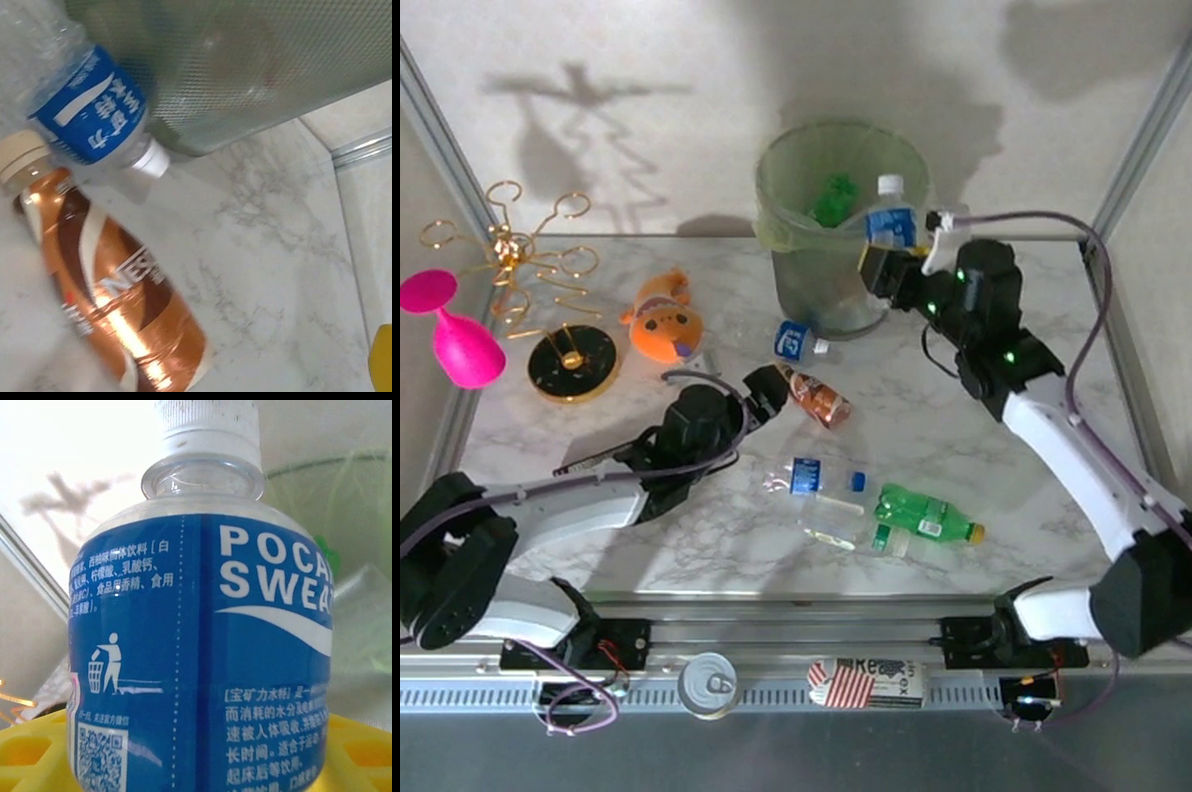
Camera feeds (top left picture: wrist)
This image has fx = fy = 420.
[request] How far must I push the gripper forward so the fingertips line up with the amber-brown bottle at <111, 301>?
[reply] About 9.2cm along the axis.
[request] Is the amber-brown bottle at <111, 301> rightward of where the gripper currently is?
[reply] no
